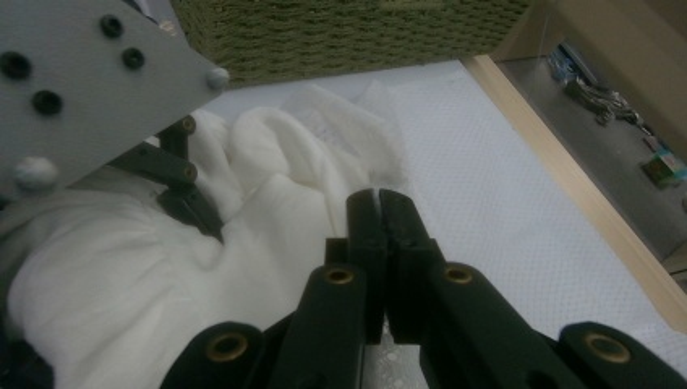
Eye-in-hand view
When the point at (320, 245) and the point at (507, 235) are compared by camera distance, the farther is the point at (507, 235).
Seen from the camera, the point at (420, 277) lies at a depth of 7.6 cm.
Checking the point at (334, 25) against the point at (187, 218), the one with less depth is the point at (187, 218).
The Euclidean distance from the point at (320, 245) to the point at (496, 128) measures 26.9 cm.
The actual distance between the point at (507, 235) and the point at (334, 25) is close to 23.2 cm.
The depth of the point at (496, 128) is 37.4 cm.
